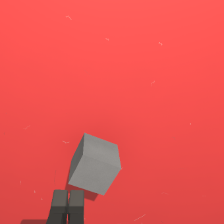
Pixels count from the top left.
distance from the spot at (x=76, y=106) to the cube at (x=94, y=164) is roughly 5.4 cm
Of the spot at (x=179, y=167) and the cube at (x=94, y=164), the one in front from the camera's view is the cube at (x=94, y=164).
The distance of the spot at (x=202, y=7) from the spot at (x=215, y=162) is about 14.9 cm.
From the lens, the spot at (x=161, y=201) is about 26.0 cm away.
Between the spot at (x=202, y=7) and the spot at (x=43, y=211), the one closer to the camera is the spot at (x=202, y=7).
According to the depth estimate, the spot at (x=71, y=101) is 19.7 cm from the camera.
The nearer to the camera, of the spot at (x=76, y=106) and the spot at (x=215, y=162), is the spot at (x=76, y=106).
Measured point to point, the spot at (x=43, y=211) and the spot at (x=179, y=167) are 16.6 cm apart.
